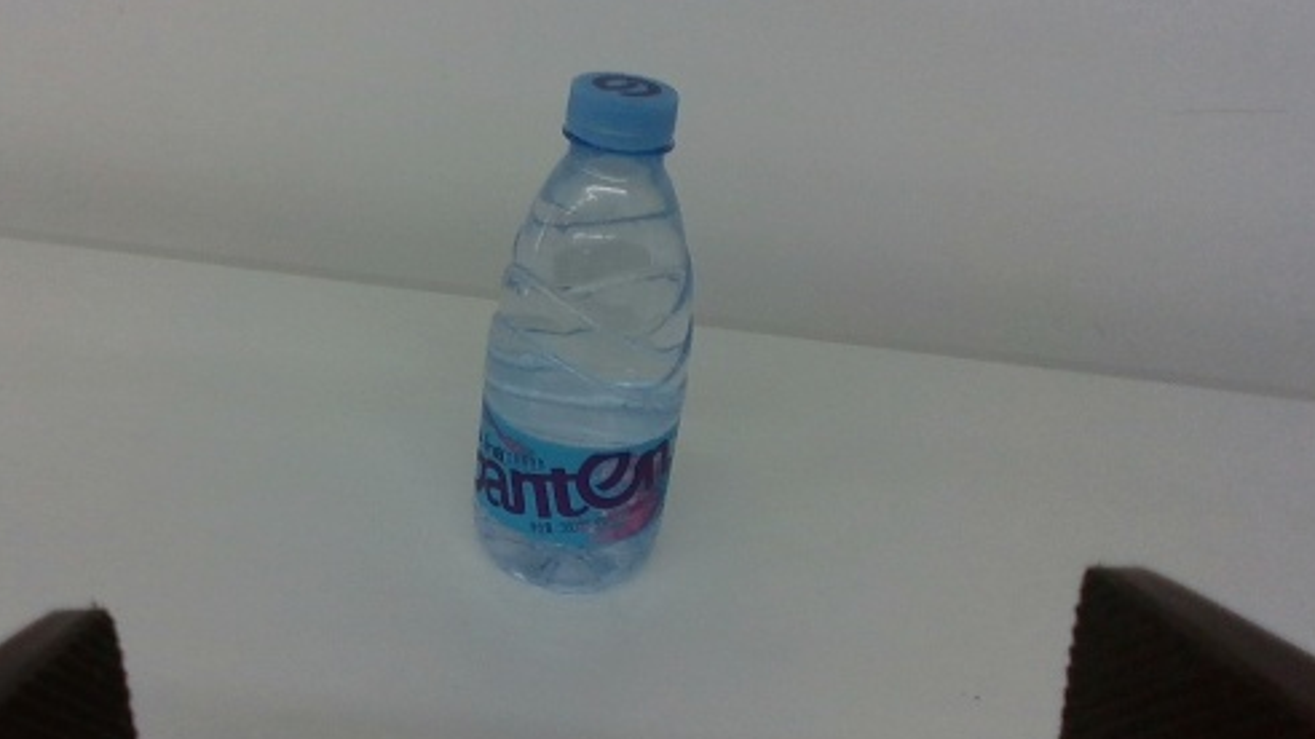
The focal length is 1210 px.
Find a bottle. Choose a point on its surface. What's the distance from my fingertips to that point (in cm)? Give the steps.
Where the fingertips would meet: pixel (611, 715), depth ≈ 11.9 cm
Bottle: pixel (590, 338), depth ≈ 34.5 cm
Ahead = object depth - fingertip depth = 34.5 - 11.9 = 22.6 cm
Right of the fingertips ≈ 0.8 cm
Down from the fingertips ≈ -4.6 cm
Straight-line distance = √(ahead² + right² + down²) = √(22.6² + 0.8² + (-4.6)²) = 23.1 cm
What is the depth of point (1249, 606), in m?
0.458
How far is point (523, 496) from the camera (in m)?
0.366
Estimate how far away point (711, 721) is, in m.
0.367
